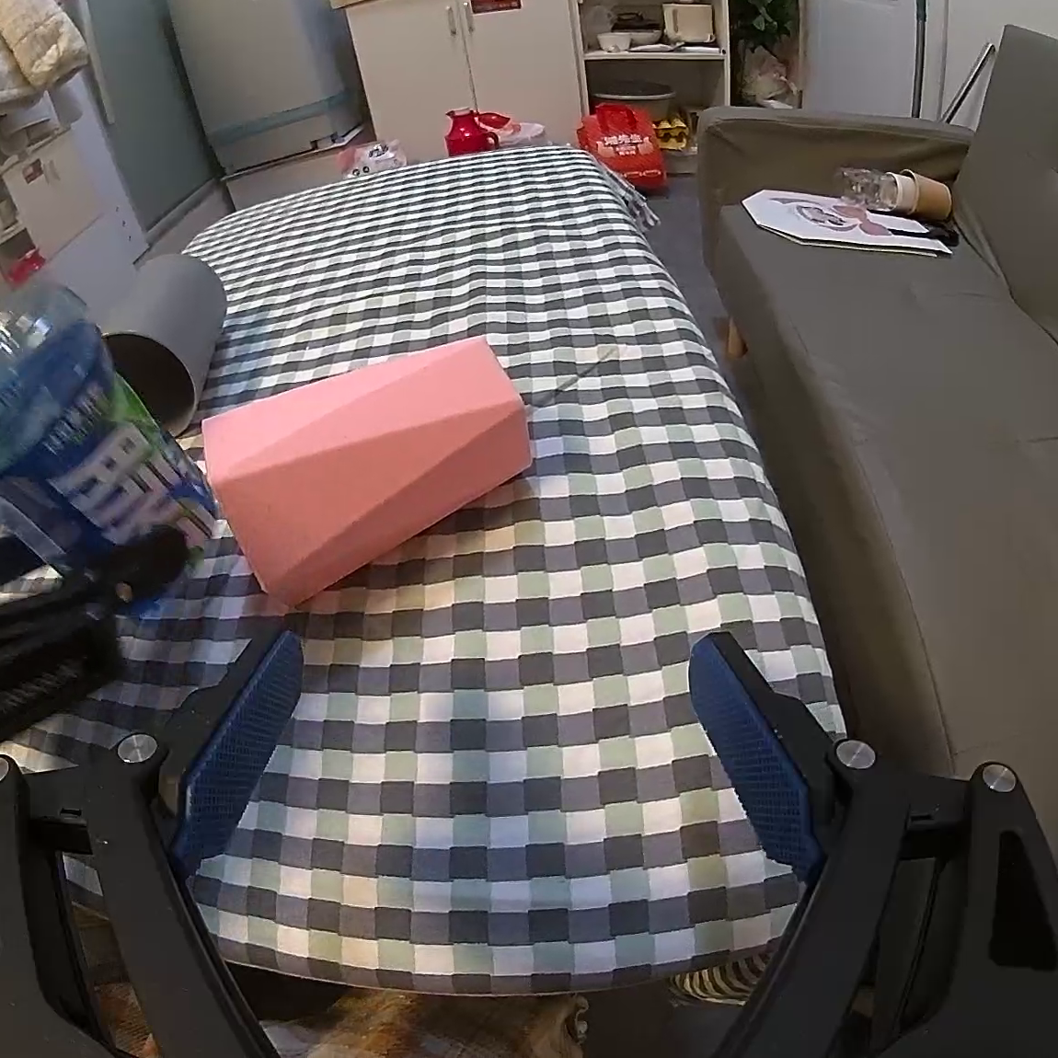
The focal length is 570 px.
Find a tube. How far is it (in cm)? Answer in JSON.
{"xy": [167, 337], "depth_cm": 22.9}
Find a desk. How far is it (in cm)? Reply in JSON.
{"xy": [599, 422], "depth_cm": 21.9}
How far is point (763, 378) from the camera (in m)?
0.687
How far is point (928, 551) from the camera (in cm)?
36.5
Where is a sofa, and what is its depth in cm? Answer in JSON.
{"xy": [959, 432], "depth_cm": 43.1}
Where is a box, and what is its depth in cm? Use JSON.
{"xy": [364, 475], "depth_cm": 15.9}
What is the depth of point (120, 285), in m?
1.231
